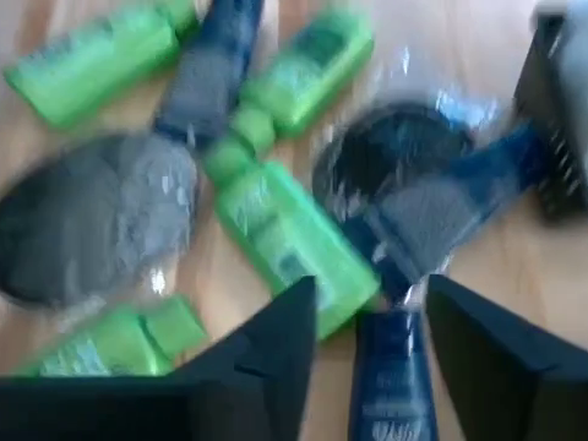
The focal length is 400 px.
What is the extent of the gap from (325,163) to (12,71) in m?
0.155

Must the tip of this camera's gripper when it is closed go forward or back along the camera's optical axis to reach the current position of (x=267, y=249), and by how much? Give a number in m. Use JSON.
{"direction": "forward", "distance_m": 0.064}

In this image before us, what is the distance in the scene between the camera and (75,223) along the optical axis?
0.192 metres

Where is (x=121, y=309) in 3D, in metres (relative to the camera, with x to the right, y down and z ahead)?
(-0.068, 0.035, 0.167)

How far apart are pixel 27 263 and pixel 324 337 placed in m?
0.133

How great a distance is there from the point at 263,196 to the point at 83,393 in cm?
14.3

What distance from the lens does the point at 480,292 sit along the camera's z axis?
18.5 cm

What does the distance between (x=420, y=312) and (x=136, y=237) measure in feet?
0.430

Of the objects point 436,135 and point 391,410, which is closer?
point 391,410

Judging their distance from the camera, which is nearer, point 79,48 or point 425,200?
point 425,200

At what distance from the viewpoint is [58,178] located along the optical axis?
0.661ft

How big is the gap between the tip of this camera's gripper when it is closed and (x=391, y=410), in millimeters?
70

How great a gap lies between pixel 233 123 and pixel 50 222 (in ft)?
0.308

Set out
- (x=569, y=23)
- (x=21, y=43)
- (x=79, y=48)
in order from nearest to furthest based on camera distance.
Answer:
(x=569, y=23), (x=79, y=48), (x=21, y=43)

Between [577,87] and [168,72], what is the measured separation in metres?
0.208

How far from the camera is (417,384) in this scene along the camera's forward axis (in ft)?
0.493

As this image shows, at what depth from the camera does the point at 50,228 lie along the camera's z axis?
0.192m

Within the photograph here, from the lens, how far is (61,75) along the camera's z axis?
205mm

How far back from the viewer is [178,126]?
210mm

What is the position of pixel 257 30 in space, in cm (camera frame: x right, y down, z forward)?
(-2.0, -10.6, 22.5)

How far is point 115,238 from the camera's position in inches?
7.46

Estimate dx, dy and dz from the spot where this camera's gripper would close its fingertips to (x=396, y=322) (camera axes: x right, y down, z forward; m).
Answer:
(0.018, 0.022, 0.049)

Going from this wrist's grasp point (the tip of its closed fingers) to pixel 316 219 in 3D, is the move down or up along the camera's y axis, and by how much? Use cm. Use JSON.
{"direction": "up", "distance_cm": 1.9}

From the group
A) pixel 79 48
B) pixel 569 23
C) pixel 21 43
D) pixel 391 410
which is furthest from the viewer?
pixel 21 43

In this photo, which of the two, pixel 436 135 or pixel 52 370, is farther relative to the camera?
pixel 436 135

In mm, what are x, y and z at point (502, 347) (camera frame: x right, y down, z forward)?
(35, 21, 63)

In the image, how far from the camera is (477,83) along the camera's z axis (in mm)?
231
